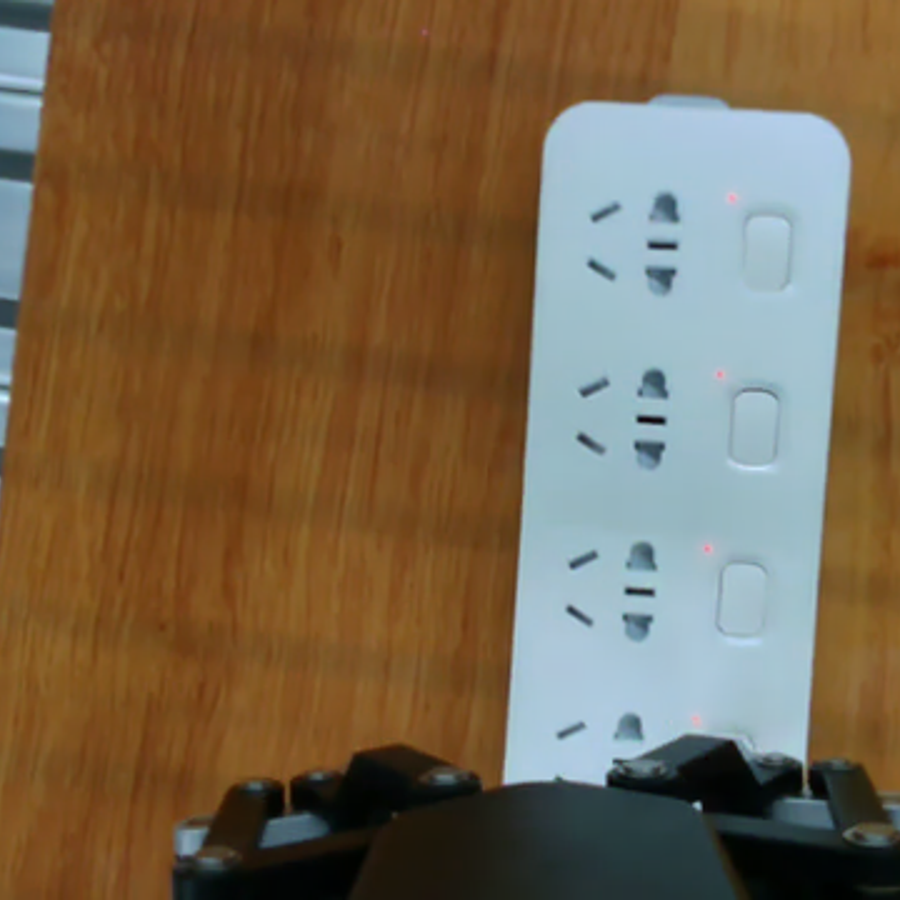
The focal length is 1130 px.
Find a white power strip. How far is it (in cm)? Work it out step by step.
Location: (696, 188)
Endpoints: (528, 436), (825, 454)
Size in the image = sqrt((825 - 528)^2 + (454 - 436)^2) = 298 px
Real size ≈ 7.2 cm
Distance = focal length * real size / size in the image = 1130 * 7.2 / 298 = 27.3 cm
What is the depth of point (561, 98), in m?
0.298
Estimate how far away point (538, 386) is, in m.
0.274
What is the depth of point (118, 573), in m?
0.307
